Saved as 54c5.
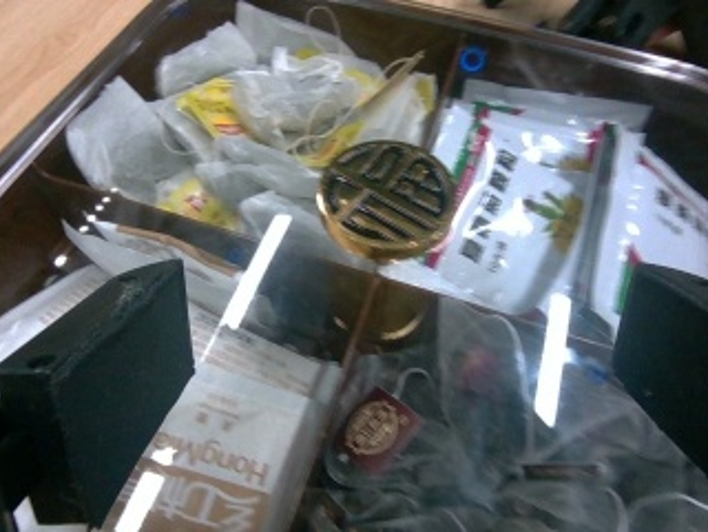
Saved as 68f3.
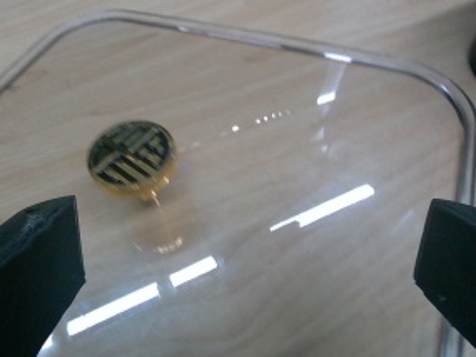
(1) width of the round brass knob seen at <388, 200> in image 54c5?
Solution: 3.2cm
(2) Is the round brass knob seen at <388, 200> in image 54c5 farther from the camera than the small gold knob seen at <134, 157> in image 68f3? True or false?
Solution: False
